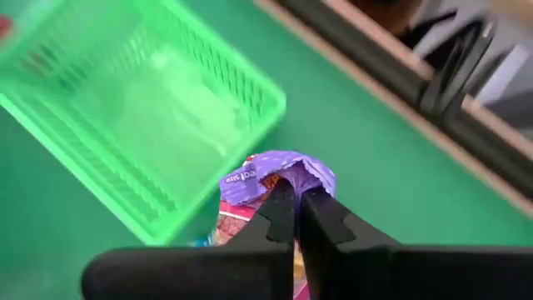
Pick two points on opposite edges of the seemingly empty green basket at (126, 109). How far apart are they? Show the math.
Real size ≈ 11.4 cm
Opposite edges: (62, 163), (195, 16)
Size in the image = sqrt((195 - 62)^2 + (163 - 16)^2) = 198 px
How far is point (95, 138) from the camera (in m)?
0.194
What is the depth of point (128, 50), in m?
0.214
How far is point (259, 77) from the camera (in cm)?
15.5
